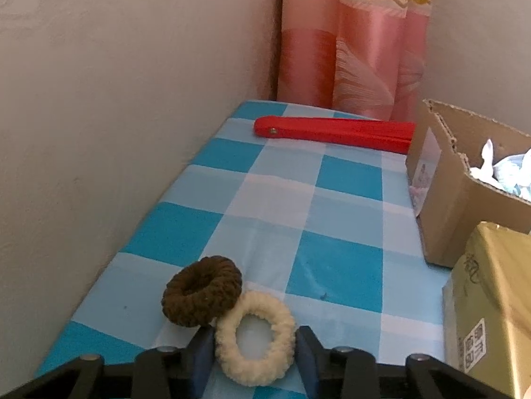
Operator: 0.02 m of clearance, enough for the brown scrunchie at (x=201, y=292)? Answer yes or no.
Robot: No.
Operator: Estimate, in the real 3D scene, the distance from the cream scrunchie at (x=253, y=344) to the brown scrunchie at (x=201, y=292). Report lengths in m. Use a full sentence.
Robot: The actual distance between the cream scrunchie at (x=253, y=344) and the brown scrunchie at (x=201, y=292) is close to 0.034 m.
